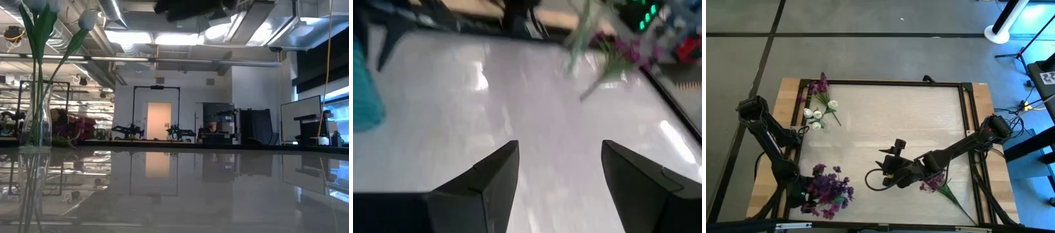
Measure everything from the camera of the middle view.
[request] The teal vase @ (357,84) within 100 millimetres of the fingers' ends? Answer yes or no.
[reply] No.
